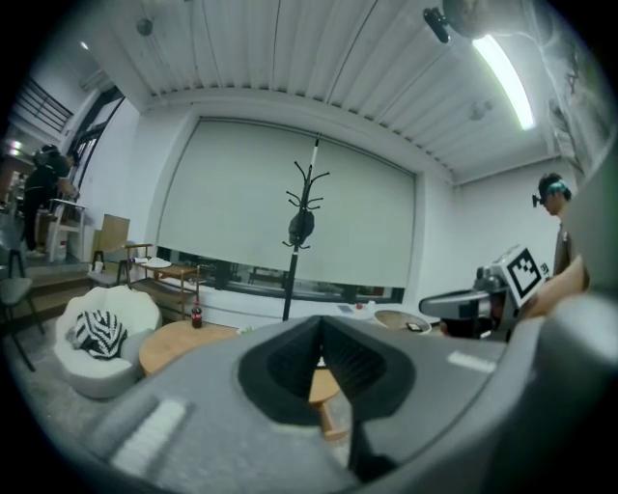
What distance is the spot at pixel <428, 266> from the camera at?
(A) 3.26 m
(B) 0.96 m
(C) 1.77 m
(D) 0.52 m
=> (C) 1.77 m
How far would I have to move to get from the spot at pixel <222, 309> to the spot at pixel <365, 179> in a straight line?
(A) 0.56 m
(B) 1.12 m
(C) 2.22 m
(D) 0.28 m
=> (C) 2.22 m
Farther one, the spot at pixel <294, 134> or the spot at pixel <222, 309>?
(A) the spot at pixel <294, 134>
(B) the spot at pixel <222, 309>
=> (A) the spot at pixel <294, 134>
